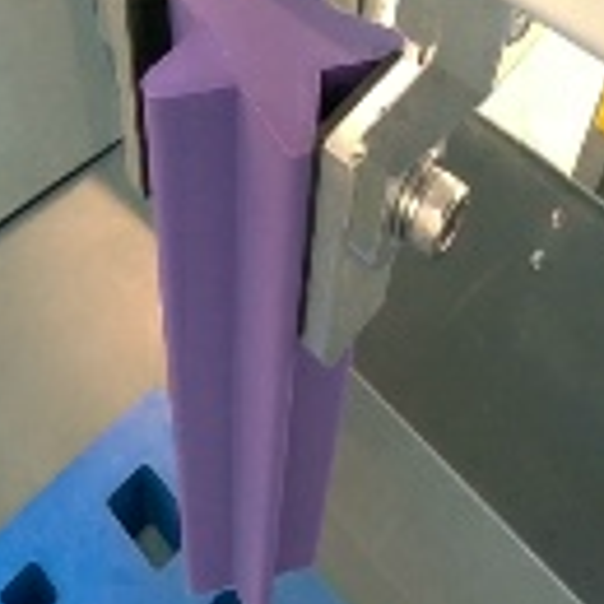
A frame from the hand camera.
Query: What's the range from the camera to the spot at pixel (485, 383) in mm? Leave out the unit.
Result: 436
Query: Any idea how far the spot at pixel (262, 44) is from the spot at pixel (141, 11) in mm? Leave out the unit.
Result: 24
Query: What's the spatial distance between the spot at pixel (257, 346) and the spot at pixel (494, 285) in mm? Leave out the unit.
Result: 295
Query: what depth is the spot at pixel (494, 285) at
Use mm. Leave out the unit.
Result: 416
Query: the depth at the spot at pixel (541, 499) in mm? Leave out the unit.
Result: 432
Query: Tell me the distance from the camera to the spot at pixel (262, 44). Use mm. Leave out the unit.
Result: 124
